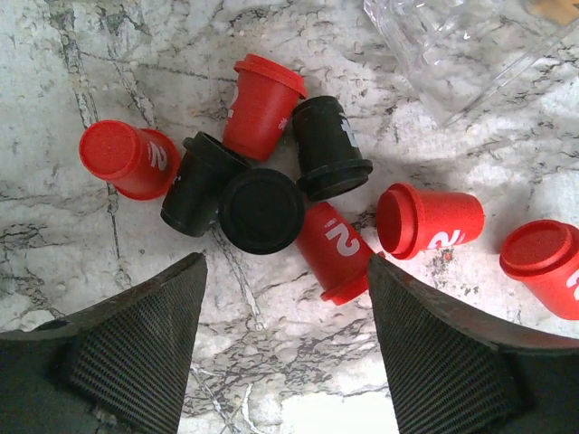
To line the gripper up with the black pod @ (335, 169), it needs to move 2.6 centimeters to the right.
Depth-wise, along the approach, the red coffee capsule @ (137, 160) lies in front of the fingers by 3.0 centimeters.
Measured left/right from the fingertips, the red coffee capsule @ (137, 160) sits 5.6 centimeters to the left.
Looking down the gripper's axis, the fingertips are behind the black pod @ (335, 169) by 3.3 centimeters.
